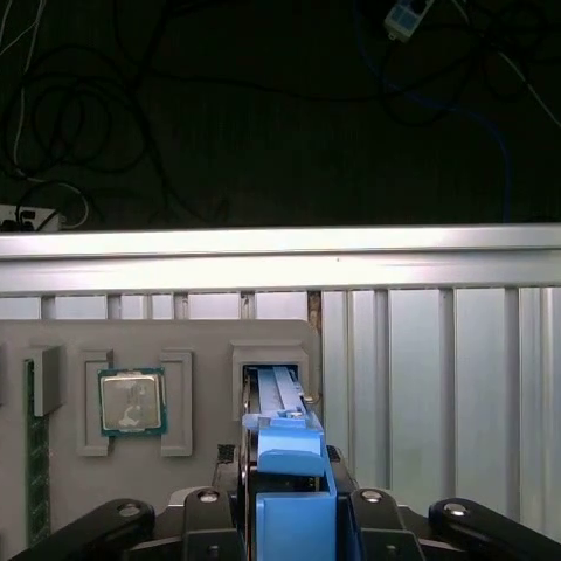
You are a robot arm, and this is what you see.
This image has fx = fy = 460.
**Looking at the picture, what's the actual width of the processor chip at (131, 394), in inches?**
1.4 inches.

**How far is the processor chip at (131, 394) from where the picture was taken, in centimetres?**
25.6 centimetres.

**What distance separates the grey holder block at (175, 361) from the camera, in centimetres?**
26.0 centimetres.

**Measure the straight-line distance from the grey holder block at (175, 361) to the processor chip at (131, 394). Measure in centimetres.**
3.0 centimetres.

